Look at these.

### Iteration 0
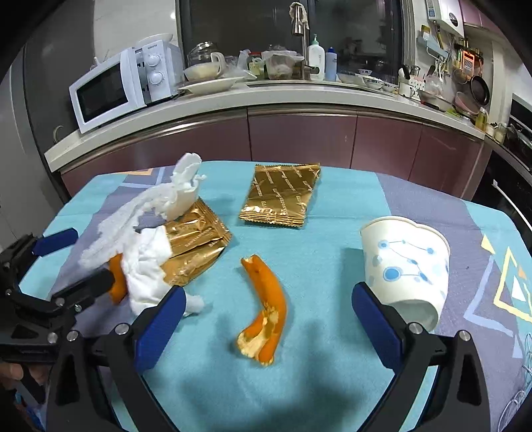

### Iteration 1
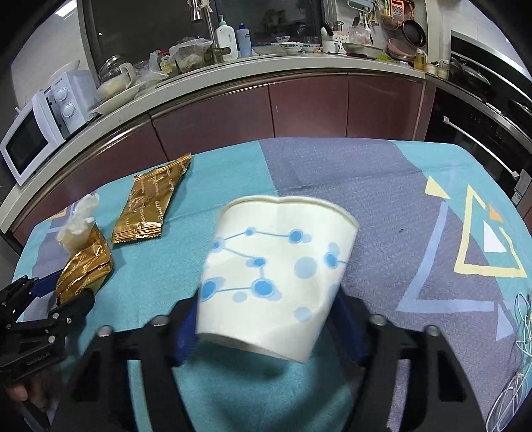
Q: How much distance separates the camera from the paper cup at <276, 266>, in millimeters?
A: 88 mm
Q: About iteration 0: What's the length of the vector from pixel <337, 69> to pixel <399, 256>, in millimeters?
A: 1185 mm
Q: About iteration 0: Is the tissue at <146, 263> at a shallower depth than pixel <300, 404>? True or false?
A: false
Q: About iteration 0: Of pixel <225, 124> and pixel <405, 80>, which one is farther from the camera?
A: pixel <405, 80>
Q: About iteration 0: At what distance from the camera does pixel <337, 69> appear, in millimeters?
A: 817 mm
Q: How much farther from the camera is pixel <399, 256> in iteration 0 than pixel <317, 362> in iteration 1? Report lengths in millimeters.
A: 24 mm
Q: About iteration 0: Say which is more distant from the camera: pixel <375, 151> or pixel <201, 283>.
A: pixel <375, 151>
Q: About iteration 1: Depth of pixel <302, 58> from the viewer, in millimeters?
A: 443 mm
